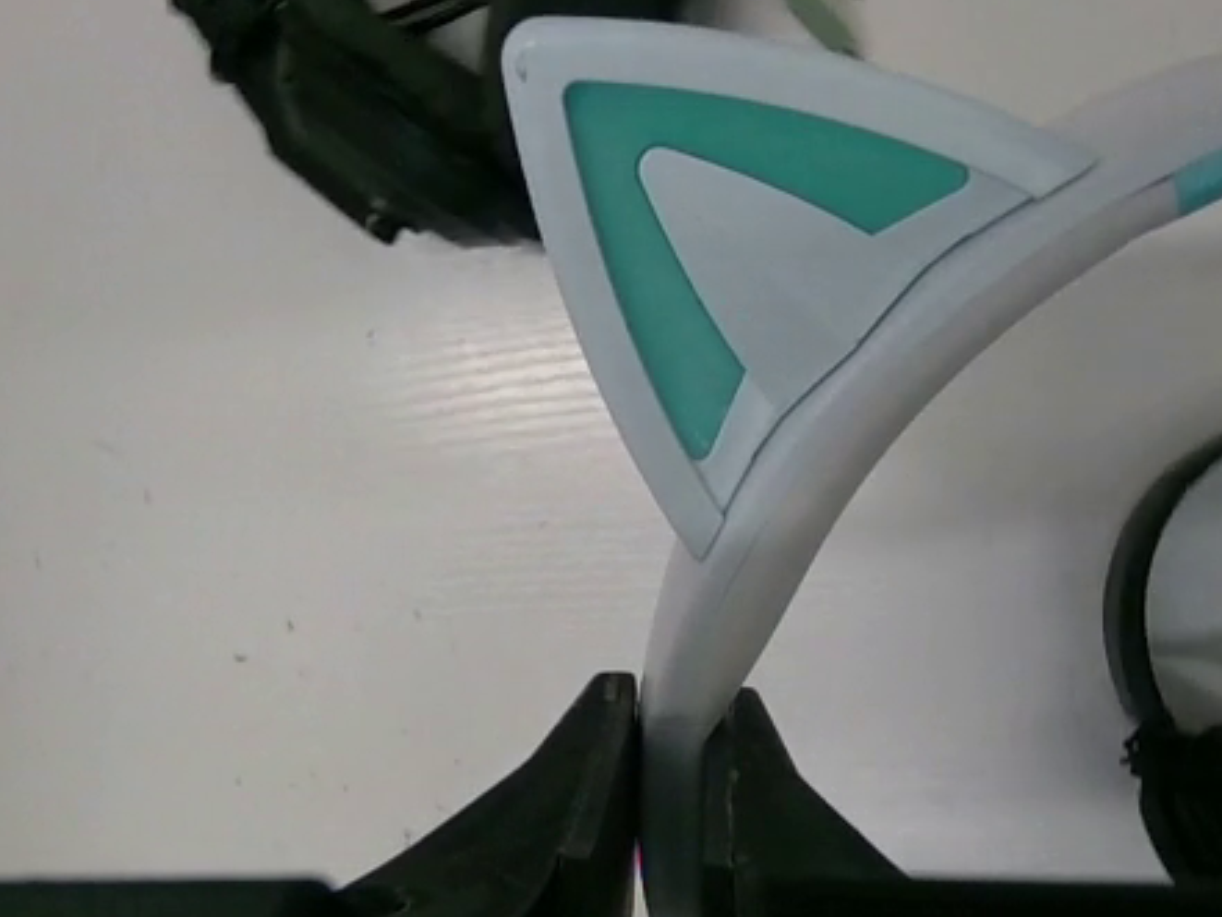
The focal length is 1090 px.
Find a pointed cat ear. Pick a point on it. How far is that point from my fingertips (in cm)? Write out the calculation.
Where the fingertips would meet: pixel (675, 702), depth ~ 14.9 cm
Pointed cat ear: pixel (741, 195), depth ~ 10.4 cm
Ahead = object depth - fingertip depth = 10.4 - 14.9 = -4.5 cm
Right of the fingertips ~ 0.8 cm
Down from the fingertips ~ -5.4 cm
Distance = sqrt(ahead**2 + right**2 + down**2) = sqrt((-4.5)**2 + 0.8**2 + (-5.4)**2) = 7.1 cm
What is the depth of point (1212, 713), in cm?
34.3
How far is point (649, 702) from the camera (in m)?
0.129
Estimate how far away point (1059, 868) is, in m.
0.365
